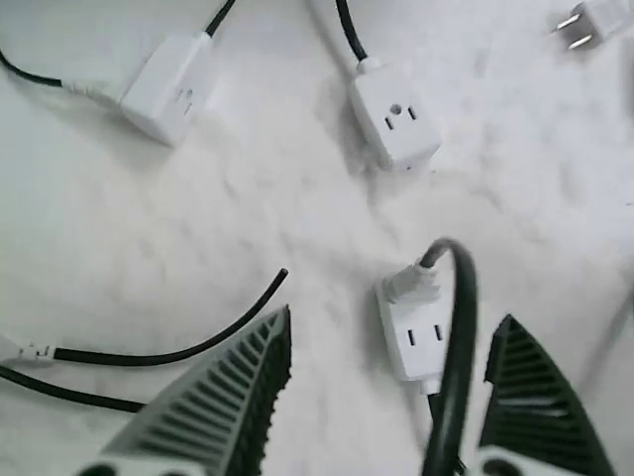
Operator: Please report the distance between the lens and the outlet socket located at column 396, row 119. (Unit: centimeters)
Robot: 21.2 cm, roughly.
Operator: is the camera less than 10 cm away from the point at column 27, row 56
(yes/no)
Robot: no
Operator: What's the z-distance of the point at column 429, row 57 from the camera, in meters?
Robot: It's roughly 0.226 m from the lens.
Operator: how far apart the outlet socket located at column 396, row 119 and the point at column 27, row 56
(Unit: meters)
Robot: Estimated: 0.187 m.
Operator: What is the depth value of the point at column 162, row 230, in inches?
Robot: Close to 8.7 in.
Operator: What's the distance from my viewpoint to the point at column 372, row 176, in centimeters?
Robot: 22.0 cm or so.
